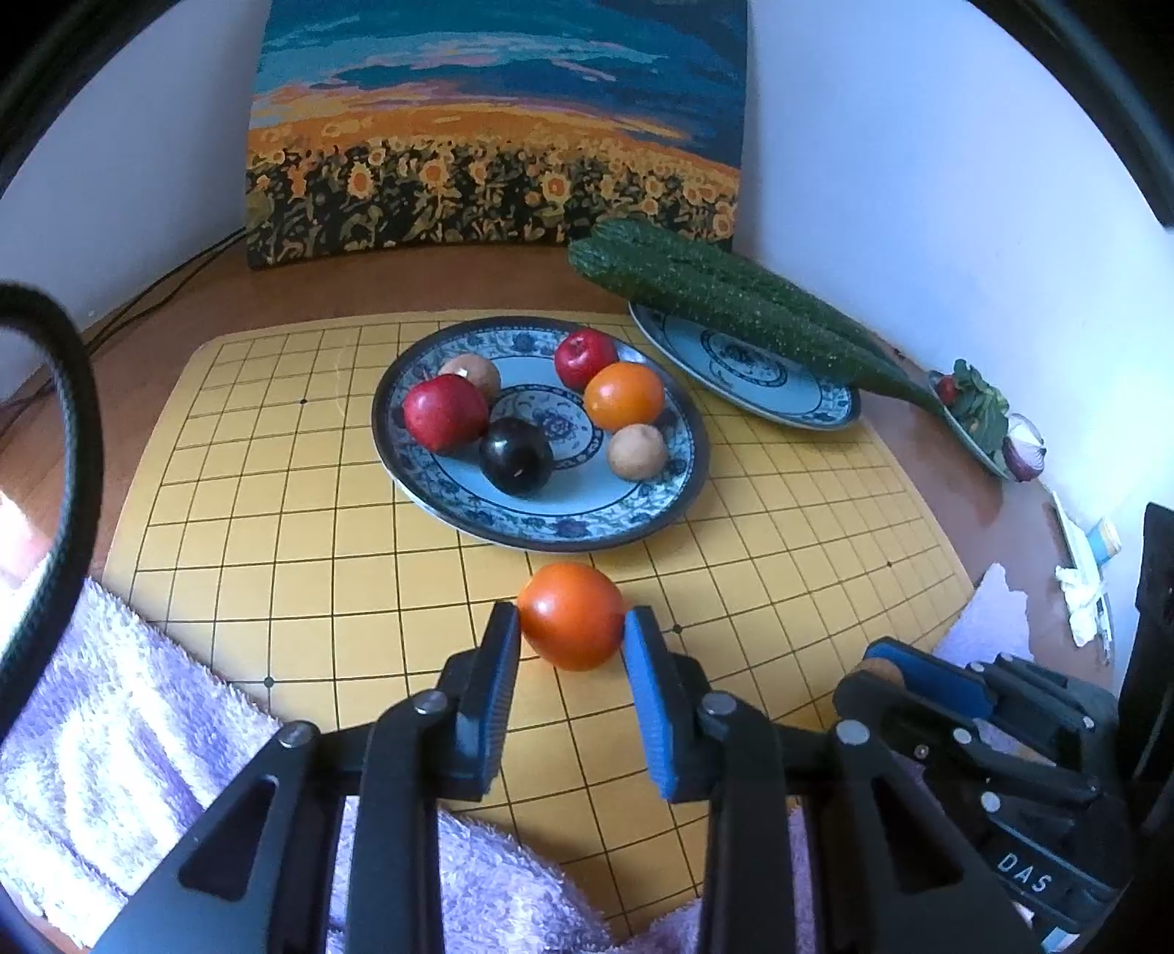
How wide should I open the fingers to get around the dark plum at (x=516, y=456)?
approximately 2.8 cm
Say the depth of the loose orange fruit at (x=573, y=613).
approximately 11.8 cm
How much jaw opening does the loose orange fruit at (x=573, y=613) require?
approximately 3.3 cm
which is nearer, the sunflower painting at (x=500, y=133) or the blue patterned fruit plate at (x=544, y=514)
the blue patterned fruit plate
